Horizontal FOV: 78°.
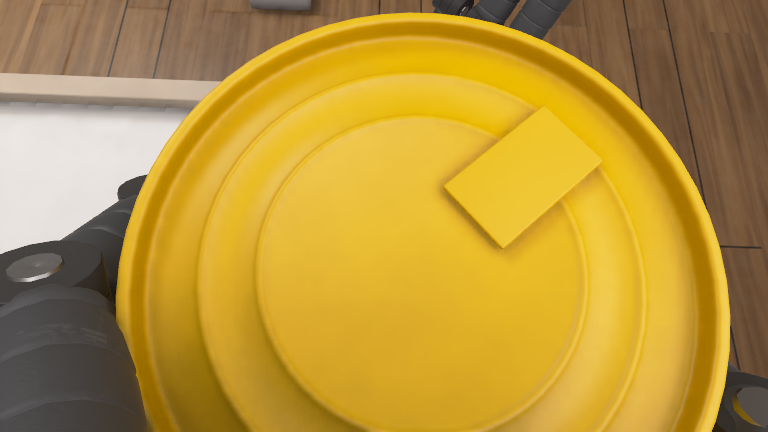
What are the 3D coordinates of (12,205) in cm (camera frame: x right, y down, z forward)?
(-29.5, -0.8, 37.6)

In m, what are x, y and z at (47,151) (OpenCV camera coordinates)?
(-0.279, -0.053, 0.392)

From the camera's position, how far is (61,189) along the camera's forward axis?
1.251ft

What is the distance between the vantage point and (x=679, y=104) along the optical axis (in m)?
1.502

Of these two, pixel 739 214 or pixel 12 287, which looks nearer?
pixel 12 287

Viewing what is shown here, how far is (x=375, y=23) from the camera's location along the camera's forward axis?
8.5 centimetres

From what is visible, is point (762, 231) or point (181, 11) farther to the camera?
point (181, 11)

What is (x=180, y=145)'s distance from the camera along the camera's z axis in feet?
0.254

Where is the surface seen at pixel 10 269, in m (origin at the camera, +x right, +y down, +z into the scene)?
(-0.055, 0.008, 0.069)

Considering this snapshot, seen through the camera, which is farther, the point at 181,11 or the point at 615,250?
the point at 181,11

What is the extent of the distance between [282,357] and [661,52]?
185.1 cm

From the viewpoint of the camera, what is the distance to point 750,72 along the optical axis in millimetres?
1549

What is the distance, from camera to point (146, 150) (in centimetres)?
39.5

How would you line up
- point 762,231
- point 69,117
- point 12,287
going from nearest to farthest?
1. point 12,287
2. point 69,117
3. point 762,231

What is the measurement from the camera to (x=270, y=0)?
1.541 metres

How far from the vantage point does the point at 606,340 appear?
0.235ft

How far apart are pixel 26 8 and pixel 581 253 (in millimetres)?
2032

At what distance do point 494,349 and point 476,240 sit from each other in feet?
0.056

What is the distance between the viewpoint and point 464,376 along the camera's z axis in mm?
70

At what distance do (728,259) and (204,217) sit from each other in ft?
5.308

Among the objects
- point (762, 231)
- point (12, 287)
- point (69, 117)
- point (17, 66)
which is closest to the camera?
point (12, 287)

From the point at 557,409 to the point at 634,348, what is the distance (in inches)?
0.59

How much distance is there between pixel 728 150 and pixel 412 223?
1.745m
